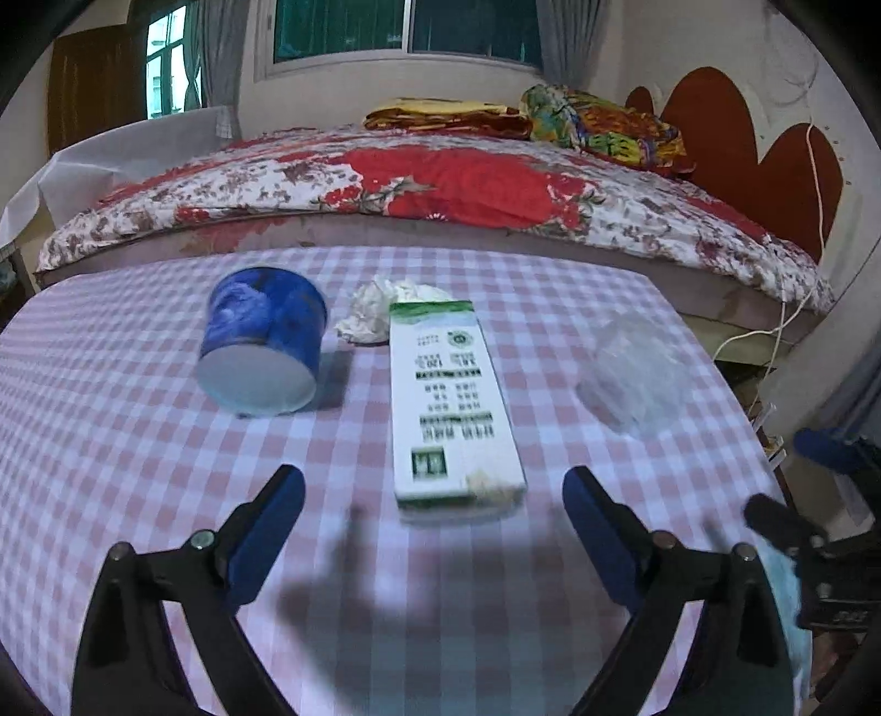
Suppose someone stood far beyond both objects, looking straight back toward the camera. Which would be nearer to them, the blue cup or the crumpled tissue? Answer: the crumpled tissue
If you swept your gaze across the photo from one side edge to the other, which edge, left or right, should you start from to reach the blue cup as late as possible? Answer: right
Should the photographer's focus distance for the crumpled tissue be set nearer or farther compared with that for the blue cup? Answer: farther
